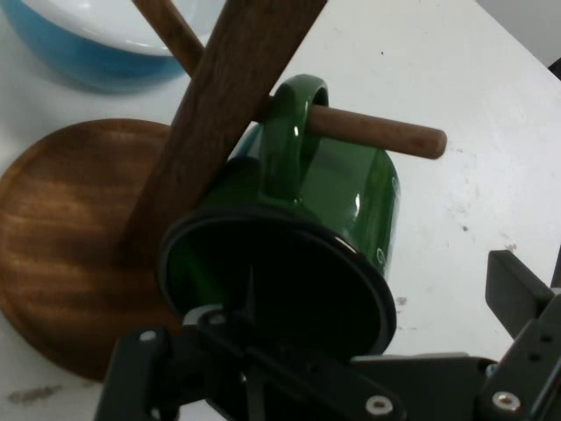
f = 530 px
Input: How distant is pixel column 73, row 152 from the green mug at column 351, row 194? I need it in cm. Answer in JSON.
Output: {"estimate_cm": 15.9}
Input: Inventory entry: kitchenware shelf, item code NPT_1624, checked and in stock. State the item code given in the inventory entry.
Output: NPT_1624
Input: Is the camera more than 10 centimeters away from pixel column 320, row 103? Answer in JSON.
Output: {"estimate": true}
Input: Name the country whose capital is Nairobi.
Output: Nairobi is the capital of Kenya.
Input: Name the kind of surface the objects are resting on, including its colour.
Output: A white tabletop with some marks
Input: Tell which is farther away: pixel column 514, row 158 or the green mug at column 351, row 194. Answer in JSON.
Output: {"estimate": "pixel column 514, row 158"}
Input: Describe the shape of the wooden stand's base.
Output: The base is a flat, round disc.
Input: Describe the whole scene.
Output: A green mug with a dark rim hangs by its handle from a peg on a wooden stand with a round base. A blue bowl with a white interior is partly visible at the top left, and black gripper parts with screws show along the bottom and right. Everything sits on a white surface with a few smudges and specks.
